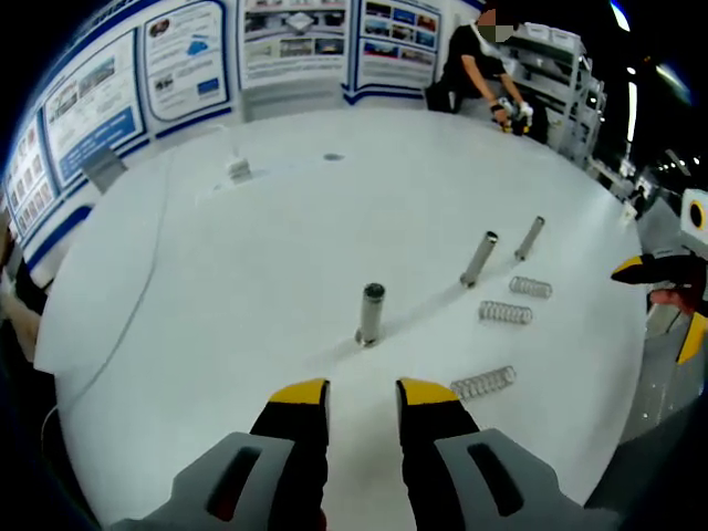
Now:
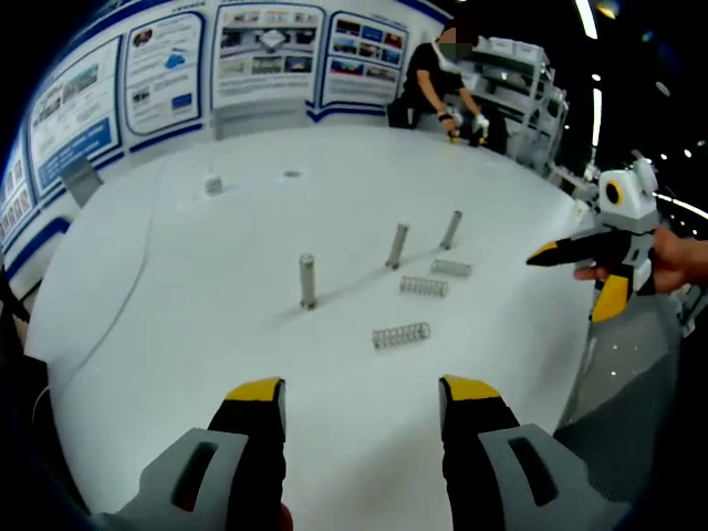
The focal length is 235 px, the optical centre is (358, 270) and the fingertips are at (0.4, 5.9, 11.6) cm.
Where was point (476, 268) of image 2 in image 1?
[553, 286]
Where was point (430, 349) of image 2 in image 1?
[514, 396]
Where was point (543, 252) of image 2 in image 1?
[628, 268]
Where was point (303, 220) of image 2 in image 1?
[350, 216]
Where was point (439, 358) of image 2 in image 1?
[522, 410]
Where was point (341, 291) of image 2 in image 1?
[405, 319]
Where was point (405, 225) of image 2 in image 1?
[493, 235]
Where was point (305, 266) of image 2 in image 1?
[370, 294]
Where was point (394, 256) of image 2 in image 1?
[473, 271]
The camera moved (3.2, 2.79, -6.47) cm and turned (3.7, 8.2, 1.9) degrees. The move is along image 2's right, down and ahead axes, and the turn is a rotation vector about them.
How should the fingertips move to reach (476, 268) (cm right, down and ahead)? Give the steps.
Match in image 1: (553, 286)
Lens distortion: too large to triangulate
Depth: about 29.8 cm
Right of the camera: about 16.4 cm
Down from the camera: about -0.4 cm
From the fingertips = (right, down, depth) - fingertips = (16.4, -0.4, 29.8) - (0.4, 5.9, 11.6) = (16.0, -6.3, 18.2) cm
If I closed now, would that point be between the fingertips? no
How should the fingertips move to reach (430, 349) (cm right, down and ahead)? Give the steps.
Match in image 1: (514, 396)
Lens distortion: too large to triangulate
Depth: about 20.2 cm
Right of the camera: about 6.7 cm
Down from the camera: about 7.3 cm
From the fingertips = (right, down, depth) - fingertips = (6.7, 7.3, 20.2) - (0.4, 5.9, 11.6) = (6.3, 1.4, 8.6) cm
If I closed now, would that point be between the fingertips? no
